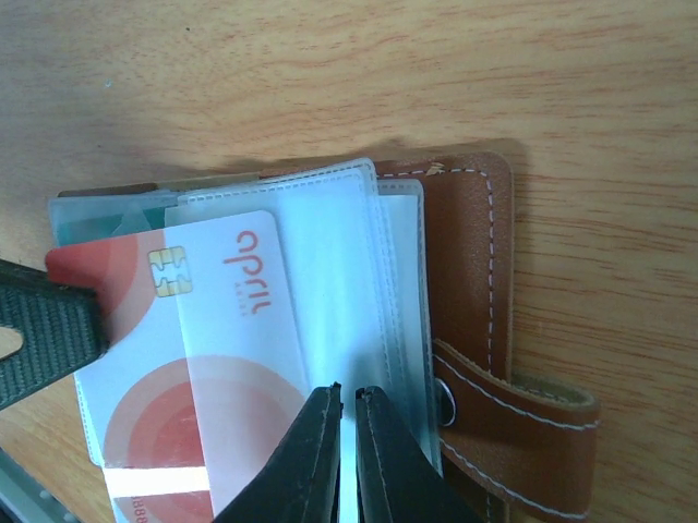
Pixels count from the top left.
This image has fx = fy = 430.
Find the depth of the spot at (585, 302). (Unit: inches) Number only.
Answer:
2.9
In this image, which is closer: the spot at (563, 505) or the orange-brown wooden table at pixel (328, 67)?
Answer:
spot at (563, 505)
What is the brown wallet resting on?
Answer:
A wooden surface
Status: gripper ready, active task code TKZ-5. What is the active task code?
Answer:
The active task code is TKZ-5.
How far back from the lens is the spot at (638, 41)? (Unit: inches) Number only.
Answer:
2.5
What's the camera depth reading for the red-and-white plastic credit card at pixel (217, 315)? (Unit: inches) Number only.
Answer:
4.0
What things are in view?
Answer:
A brown wallet with clear plastic sleeves, a red-and-white card, dark gripper parts and a wooden surface are in view.
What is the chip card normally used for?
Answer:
Making payments
